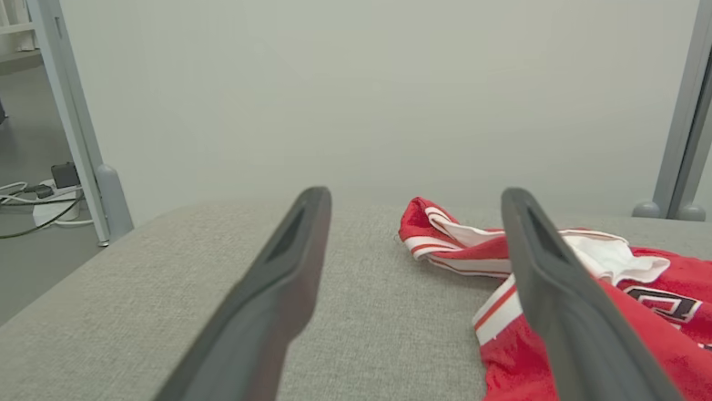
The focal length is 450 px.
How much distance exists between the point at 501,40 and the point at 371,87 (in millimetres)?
203

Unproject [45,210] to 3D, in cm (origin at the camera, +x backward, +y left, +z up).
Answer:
(-121.2, 75.5, -2.4)

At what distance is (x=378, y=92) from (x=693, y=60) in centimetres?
44.7

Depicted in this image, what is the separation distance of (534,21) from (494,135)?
0.17m

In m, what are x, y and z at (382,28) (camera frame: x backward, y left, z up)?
(-0.626, -0.039, 0.245)

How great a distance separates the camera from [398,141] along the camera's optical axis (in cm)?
70.2

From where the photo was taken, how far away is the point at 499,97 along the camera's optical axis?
2.041 feet

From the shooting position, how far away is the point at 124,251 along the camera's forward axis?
16.77 inches

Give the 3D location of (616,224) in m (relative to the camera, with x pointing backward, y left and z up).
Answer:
(-0.380, -0.240, -0.024)

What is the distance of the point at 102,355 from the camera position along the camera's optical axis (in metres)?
0.30

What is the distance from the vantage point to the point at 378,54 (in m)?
0.65

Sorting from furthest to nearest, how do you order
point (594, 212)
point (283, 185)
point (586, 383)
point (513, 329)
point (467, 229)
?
1. point (283, 185)
2. point (594, 212)
3. point (467, 229)
4. point (513, 329)
5. point (586, 383)

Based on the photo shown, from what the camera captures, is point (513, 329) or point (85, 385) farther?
point (85, 385)

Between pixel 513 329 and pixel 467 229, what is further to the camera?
pixel 467 229

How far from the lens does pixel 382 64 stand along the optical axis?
2.135 ft

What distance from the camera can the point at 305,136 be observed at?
29.27 inches

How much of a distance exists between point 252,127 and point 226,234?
377 mm

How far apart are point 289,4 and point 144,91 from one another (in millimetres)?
305

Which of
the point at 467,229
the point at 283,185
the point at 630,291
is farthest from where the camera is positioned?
the point at 283,185

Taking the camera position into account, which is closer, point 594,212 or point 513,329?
point 513,329

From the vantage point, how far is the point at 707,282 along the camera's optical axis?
0.26m

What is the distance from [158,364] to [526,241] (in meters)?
0.26

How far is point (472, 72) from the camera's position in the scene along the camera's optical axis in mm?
617
